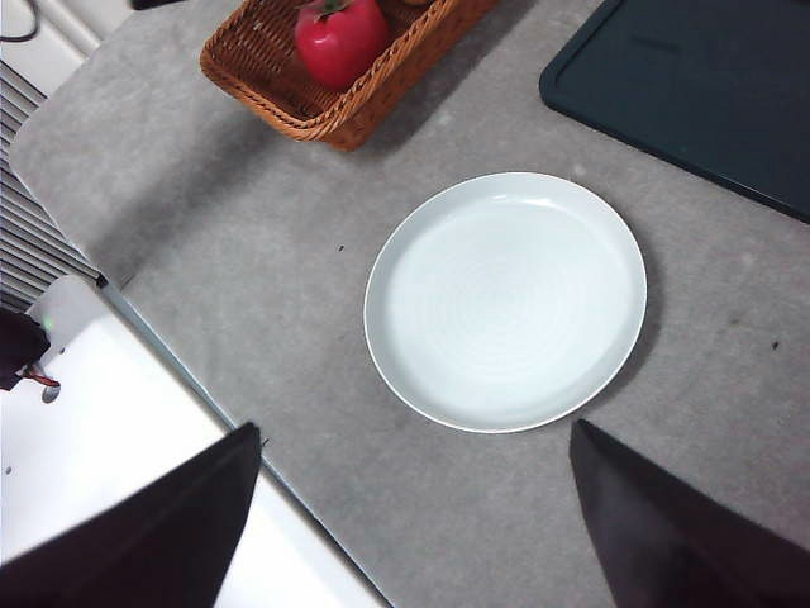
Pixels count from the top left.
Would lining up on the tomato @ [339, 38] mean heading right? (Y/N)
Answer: N.
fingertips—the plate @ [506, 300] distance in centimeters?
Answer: 26.8 cm.
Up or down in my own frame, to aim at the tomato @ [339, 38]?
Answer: Up.
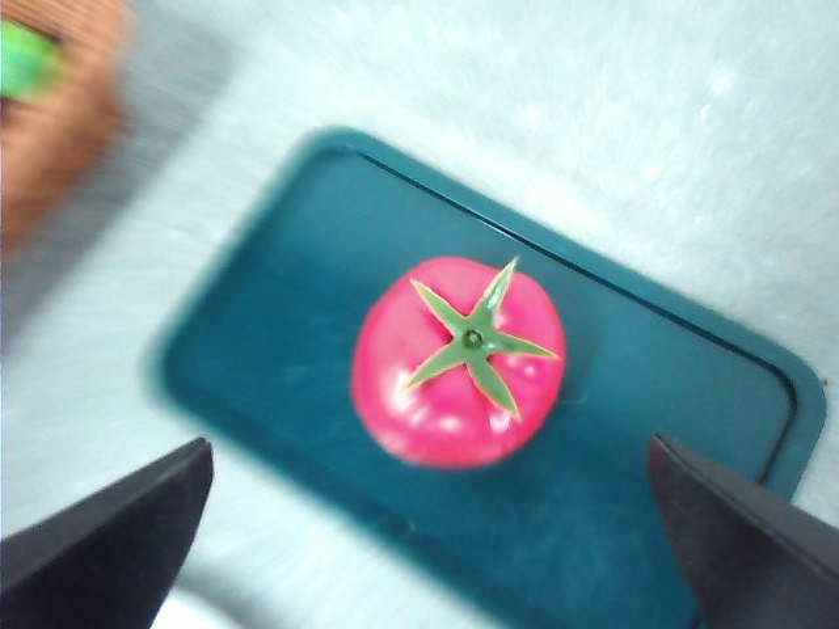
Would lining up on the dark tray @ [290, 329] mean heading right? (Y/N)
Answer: N.
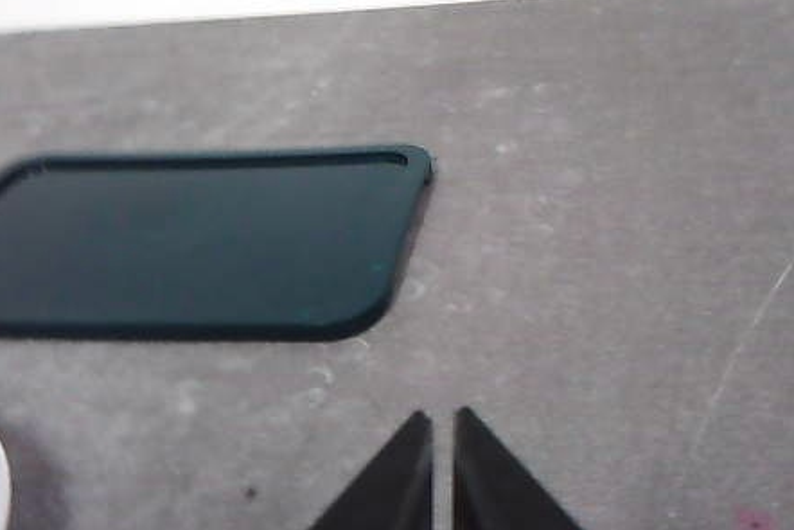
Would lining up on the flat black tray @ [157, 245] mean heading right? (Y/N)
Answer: N.
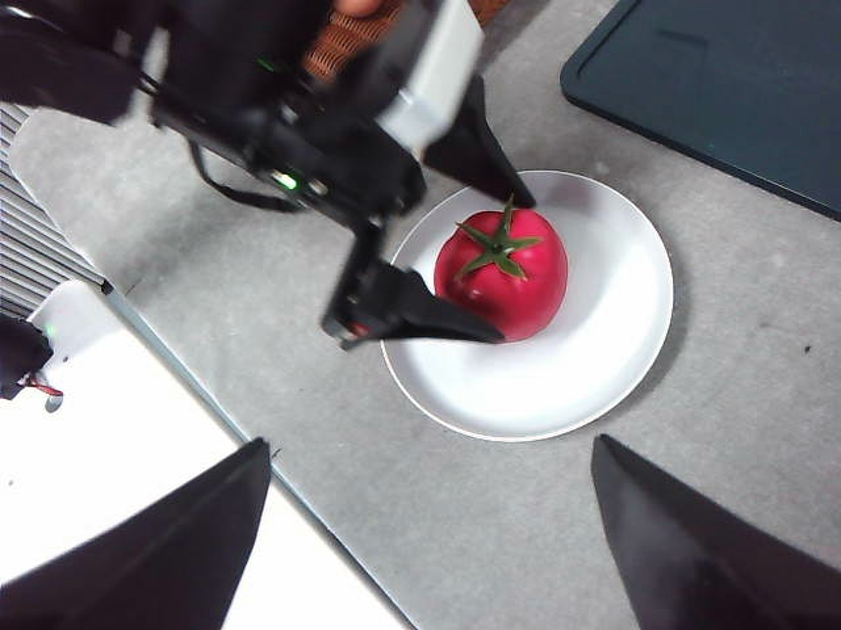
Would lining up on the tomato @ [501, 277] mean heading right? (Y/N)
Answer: Y.
